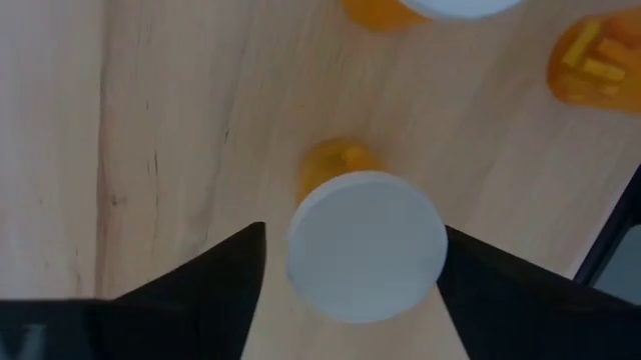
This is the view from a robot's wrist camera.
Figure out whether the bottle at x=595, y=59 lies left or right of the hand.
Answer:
Right
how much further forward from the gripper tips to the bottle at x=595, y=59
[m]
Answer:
0.049 m
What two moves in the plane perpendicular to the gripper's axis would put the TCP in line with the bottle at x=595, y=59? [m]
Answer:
Right 0.104 m; up 0.058 m
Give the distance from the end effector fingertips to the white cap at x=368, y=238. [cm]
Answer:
2.4 cm
